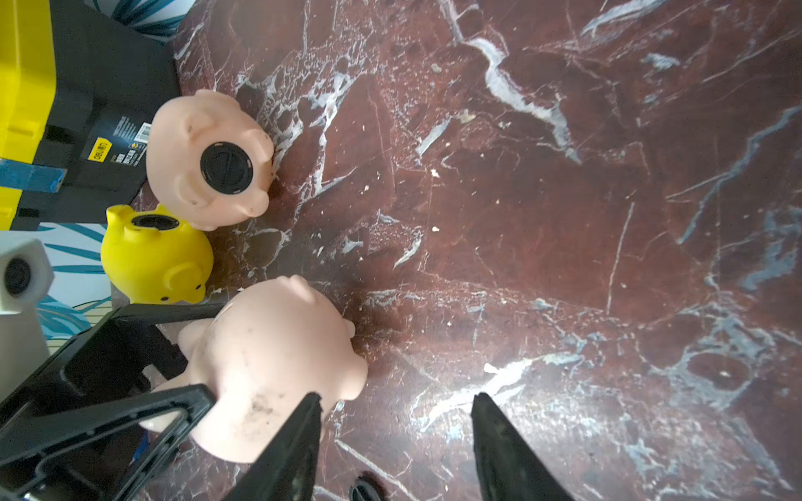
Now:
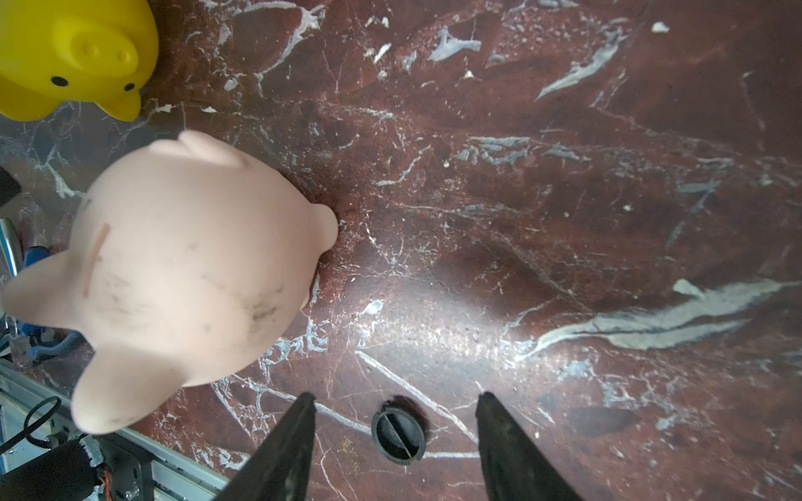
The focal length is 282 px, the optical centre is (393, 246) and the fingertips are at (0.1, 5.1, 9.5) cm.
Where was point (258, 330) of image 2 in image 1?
[253, 421]
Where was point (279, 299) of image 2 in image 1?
[279, 403]
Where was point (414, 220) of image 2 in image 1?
[351, 344]
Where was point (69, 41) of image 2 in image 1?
[169, 279]
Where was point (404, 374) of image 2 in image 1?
[364, 453]
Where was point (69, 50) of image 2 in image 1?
[169, 283]
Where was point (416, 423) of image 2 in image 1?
[376, 492]
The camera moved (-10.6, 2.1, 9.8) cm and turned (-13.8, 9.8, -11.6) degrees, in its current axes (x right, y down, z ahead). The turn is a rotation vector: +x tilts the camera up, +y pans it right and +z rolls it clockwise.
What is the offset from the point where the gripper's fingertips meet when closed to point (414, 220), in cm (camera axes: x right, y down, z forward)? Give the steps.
In image 1: (351, 344)
Lens distortion: small
Corrected for the turn = (351, 344) rotated by (13.8, -9.8, 11.6) degrees = (291, 260)
Parallax in x = 291 - 414 = -123 px
Pixels from centre = 291 - 393 = -102 px
Depth = (focal length · move right - pixels from centre · move ahead) / parallax = (282 · (-10.6) - (-102) · 9.8) / (-123) = (-2989.2 - (-999.6)) / (-123) = -1989.6 / (-123) = 16.2 cm
Right of the camera = (x - centre x) · depth / focal length = (414 - 393) · 16.2 / 282 = 1.2 cm
Down from the camera = (y - centre y) · depth / focal length = (220 - 246) · 16.2 / 282 = -1.5 cm
Offset = (right, down, depth) - fingertips = (1.2, -1.5, 16.2) - (0.1, 5.1, 9.5) = (1.1, -6.6, 6.7) cm
Between the fingers? no
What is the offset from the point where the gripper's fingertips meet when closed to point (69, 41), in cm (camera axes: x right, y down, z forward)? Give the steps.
In image 1: (169, 279)
Lens distortion: small, but non-square pixels can throw off triangulation
Estimated depth ≈ 16.4 cm
Right of the camera ≈ -18.9 cm
Down from the camera ≈ -11.2 cm
Offset = (right, down, depth) - fingertips = (-18.9, -11.2, 16.4) - (0.1, 5.1, 9.5) = (-19.0, -16.3, 6.9) cm
Between the fingers? no
